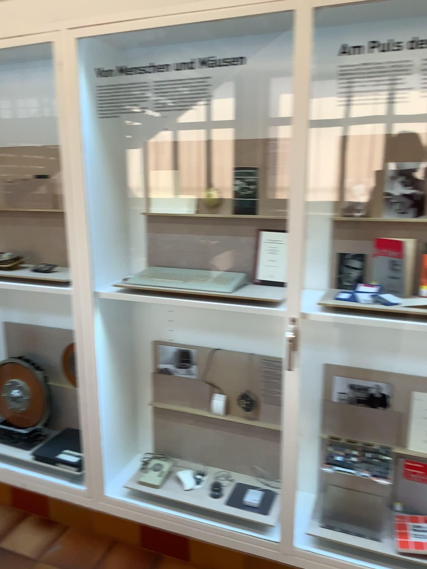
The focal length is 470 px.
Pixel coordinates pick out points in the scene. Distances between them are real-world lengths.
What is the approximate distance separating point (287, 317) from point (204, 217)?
0.61 meters

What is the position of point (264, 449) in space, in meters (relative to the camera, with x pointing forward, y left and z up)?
(2.19, -0.24, -0.79)

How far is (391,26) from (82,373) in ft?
6.00

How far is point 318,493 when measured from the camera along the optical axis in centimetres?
216

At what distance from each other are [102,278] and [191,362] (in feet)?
1.94

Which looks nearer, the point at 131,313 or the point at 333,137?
the point at 333,137

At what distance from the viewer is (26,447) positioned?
245 cm

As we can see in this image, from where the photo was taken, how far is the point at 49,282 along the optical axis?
2.12 metres

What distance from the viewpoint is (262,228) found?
1.99 m

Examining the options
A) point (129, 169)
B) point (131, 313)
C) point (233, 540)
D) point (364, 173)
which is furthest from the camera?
point (131, 313)

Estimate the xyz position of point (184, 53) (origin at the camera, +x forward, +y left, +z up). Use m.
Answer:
(1.99, 0.12, 0.95)

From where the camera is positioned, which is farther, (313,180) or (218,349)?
(218,349)

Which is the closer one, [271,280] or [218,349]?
[271,280]

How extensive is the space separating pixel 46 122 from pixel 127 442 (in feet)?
5.49

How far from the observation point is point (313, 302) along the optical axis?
1.88 meters

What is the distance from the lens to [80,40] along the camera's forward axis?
177 cm

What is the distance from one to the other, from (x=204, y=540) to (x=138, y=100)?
1930 millimetres

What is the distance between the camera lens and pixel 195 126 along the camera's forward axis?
2.05m

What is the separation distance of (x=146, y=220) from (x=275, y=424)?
110 centimetres

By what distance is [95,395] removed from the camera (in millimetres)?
2098

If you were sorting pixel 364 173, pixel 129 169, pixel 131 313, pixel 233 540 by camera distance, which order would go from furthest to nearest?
pixel 131 313, pixel 129 169, pixel 233 540, pixel 364 173

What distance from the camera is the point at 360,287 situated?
1.83 meters

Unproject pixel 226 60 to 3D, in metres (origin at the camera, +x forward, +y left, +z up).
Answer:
(1.95, -0.06, 0.90)
